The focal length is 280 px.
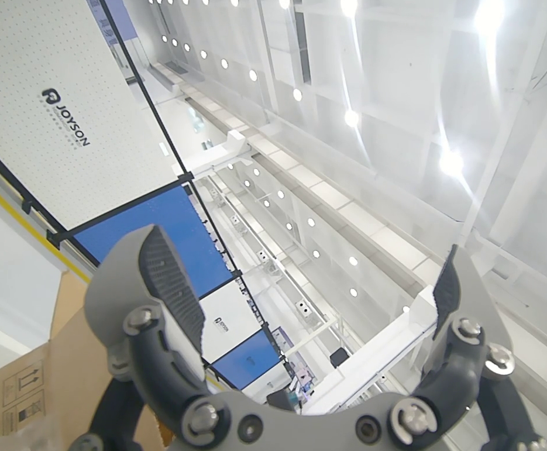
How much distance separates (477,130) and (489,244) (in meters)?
1.977

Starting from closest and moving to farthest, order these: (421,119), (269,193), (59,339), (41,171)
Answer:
(59,339) → (41,171) → (421,119) → (269,193)

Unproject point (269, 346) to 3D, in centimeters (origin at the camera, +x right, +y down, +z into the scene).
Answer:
(-7.0, 206.8, 473.6)

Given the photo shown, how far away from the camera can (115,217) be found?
2526 millimetres

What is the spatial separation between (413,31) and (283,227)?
270.80 inches

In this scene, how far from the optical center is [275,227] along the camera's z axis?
9.934 meters

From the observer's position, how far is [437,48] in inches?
153.15

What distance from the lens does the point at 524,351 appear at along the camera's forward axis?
4.238 metres

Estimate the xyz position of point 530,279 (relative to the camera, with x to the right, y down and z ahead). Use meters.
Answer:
(4.486, 0.946, 4.223)

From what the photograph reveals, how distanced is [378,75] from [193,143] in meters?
6.813

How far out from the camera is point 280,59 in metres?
6.944

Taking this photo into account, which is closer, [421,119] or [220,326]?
[220,326]

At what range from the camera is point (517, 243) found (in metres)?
4.149

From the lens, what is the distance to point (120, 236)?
103.96 inches

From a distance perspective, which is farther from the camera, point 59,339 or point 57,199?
point 57,199

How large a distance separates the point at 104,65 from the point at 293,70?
5709mm

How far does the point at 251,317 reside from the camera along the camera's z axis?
13.596 feet

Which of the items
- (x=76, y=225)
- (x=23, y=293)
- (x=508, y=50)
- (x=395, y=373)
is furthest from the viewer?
(x=395, y=373)

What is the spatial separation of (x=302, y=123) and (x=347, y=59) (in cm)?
246.4

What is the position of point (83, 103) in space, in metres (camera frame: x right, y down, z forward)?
(-1.273, -0.820, 1.999)

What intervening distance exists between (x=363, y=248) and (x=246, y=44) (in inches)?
249.08

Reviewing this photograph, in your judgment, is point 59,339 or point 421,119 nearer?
point 59,339

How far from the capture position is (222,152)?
356.48 inches
